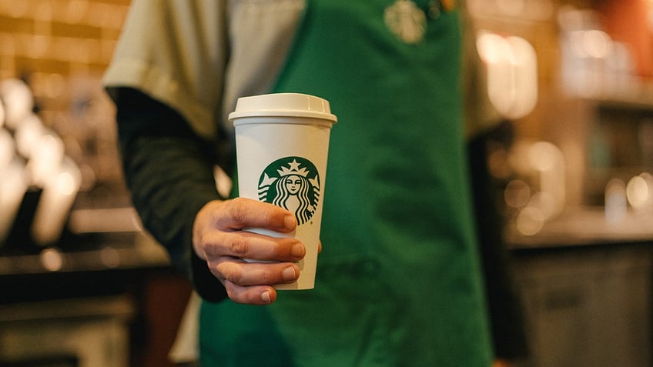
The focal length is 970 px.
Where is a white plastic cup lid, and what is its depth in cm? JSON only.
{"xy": [282, 106], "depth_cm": 81.1}
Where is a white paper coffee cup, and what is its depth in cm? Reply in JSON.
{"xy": [286, 164], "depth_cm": 81.1}
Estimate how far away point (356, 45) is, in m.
1.108
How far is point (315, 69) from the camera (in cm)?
108.8
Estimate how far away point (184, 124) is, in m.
1.088
